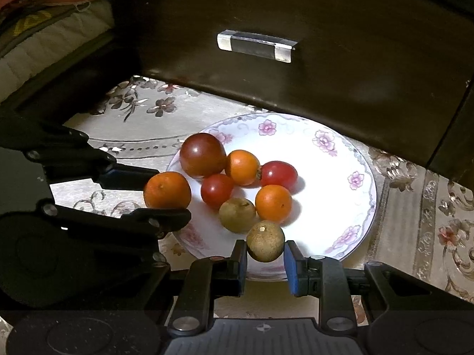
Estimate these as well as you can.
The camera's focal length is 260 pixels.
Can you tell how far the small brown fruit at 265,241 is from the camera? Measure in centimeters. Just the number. 13.7
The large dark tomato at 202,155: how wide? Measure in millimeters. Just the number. 40
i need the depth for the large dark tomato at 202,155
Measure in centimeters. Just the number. 21.2
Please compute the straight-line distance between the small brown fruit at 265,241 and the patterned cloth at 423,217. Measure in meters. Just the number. 0.184
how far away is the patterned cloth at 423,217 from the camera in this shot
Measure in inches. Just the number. 9.0
